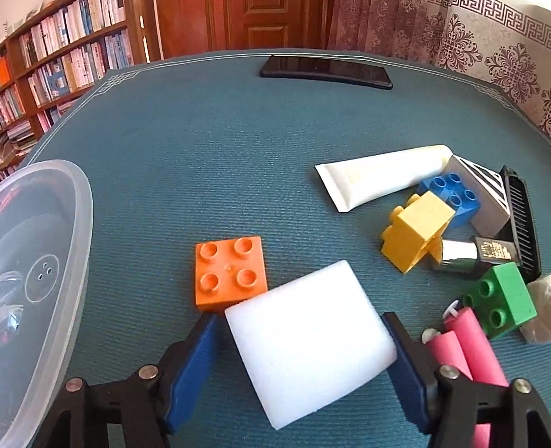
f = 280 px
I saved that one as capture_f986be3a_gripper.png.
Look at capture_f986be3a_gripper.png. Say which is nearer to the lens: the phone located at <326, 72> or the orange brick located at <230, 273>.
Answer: orange brick
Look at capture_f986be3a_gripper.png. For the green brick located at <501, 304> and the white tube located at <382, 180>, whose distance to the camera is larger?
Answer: white tube
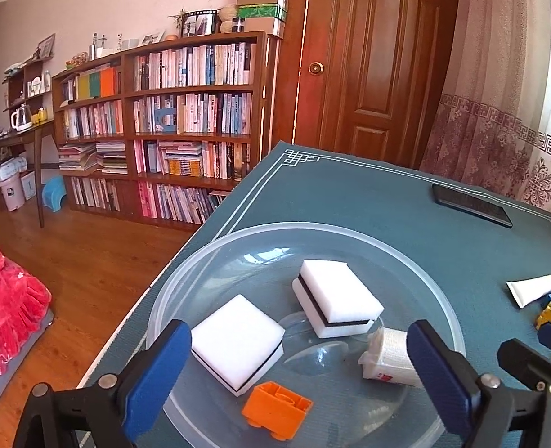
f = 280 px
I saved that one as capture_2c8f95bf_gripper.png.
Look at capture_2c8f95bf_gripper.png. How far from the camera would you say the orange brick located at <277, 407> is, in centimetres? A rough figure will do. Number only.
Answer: 12
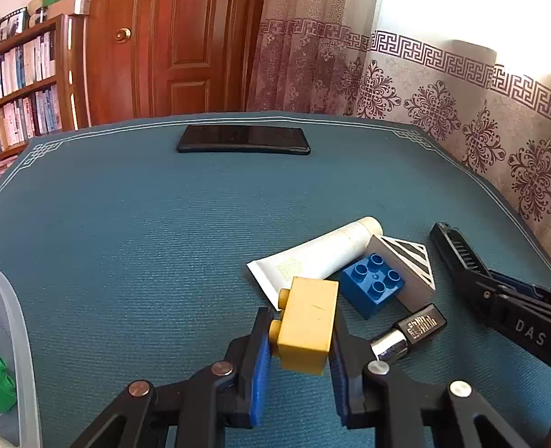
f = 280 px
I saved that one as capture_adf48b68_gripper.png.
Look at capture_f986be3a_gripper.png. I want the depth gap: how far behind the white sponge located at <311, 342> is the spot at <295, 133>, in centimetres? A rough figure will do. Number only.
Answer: 13
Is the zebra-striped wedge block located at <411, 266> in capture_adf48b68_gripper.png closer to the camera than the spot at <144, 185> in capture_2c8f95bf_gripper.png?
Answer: Yes
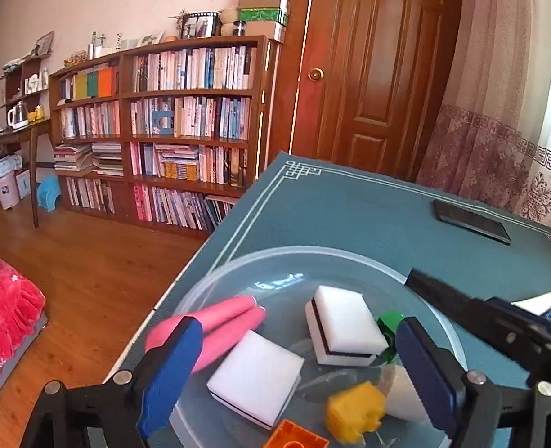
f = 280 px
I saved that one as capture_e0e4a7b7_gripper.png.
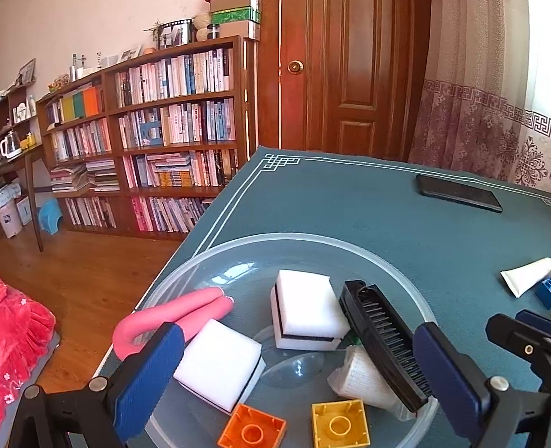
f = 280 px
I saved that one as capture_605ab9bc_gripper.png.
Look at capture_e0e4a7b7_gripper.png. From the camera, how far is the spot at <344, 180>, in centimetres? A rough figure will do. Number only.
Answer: 51
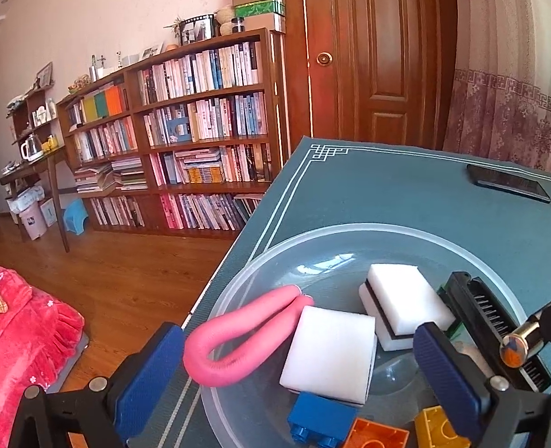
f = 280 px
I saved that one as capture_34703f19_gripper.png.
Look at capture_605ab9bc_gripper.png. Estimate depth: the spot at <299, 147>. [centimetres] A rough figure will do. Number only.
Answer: 139
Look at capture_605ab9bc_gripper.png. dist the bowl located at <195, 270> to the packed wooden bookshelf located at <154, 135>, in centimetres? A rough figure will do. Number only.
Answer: 136
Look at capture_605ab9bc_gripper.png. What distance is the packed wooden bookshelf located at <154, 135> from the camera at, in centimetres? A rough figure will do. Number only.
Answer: 135
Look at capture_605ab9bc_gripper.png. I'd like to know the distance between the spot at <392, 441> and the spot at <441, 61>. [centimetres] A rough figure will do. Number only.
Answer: 105
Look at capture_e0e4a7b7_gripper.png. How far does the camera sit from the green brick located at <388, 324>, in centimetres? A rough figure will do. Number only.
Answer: 19
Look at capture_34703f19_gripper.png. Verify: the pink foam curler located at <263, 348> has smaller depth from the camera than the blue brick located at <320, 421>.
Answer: No
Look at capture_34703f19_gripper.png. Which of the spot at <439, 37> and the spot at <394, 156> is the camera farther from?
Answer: spot at <439, 37>
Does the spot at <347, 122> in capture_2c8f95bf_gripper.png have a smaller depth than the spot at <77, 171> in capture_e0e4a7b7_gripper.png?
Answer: Yes
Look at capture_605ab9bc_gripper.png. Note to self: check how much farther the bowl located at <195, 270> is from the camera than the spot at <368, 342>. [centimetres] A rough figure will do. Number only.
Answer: 8
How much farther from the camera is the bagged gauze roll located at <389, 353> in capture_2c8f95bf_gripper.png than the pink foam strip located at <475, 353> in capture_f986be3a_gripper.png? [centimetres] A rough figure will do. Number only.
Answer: 6
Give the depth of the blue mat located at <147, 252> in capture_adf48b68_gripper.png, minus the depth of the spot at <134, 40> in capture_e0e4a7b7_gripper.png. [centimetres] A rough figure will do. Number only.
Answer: -105
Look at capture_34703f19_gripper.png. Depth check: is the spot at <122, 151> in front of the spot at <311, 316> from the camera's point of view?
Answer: No
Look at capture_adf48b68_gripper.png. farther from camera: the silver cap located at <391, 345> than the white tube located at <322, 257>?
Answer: No
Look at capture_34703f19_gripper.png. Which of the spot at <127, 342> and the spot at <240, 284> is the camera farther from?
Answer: spot at <127, 342>
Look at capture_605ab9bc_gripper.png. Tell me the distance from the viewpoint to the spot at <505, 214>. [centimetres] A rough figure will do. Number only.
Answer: 36
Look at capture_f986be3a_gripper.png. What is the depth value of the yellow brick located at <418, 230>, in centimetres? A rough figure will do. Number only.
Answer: 11
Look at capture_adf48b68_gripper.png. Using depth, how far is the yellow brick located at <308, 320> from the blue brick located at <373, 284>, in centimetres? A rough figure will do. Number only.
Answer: 7
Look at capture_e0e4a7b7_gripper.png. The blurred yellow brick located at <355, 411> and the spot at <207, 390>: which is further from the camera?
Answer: spot at <207, 390>
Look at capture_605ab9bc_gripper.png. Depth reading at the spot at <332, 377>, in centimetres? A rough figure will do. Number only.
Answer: 16
